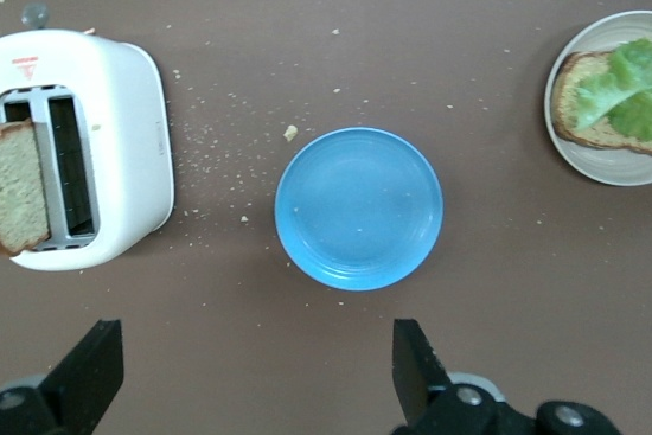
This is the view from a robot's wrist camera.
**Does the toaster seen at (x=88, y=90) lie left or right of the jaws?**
Compared with the jaws, the toaster seen at (x=88, y=90) is off to the left.

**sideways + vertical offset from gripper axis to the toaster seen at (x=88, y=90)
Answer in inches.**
In the tool frame, pointing the fingers straight at the toaster seen at (x=88, y=90) calls for a shift of 6.5 inches left and 3.9 inches up.

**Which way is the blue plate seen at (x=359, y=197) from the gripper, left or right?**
Relative to the end effector, the blue plate seen at (x=359, y=197) falls on the right.

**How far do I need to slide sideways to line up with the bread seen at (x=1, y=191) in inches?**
Measured left/right from the fingertips, the bread seen at (x=1, y=191) sits 8.6 inches left.

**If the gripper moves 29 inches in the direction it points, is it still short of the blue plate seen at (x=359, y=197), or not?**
no

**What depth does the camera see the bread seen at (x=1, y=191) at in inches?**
Measured from the camera, the bread seen at (x=1, y=191) is 14.3 inches away.

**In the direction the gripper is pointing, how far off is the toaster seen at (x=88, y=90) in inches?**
Moving straight along its axis, the tool tip reaches the level of the toaster seen at (x=88, y=90) after 9.7 inches.

